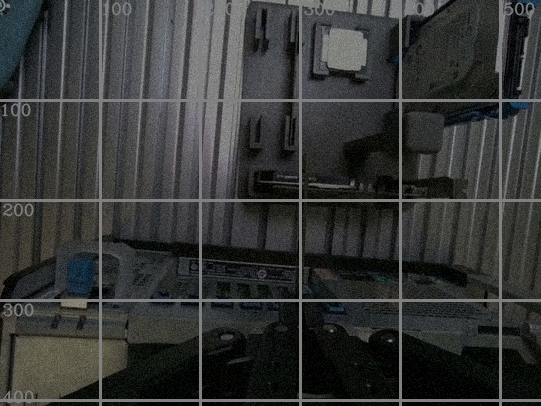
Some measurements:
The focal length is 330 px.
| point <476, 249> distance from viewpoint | 41.6 cm |
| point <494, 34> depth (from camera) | 24.0 cm |
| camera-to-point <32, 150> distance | 34.0 cm |
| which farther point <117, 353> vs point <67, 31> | point <67, 31> |
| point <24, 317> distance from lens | 19.5 cm |
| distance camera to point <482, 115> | 25.0 cm |
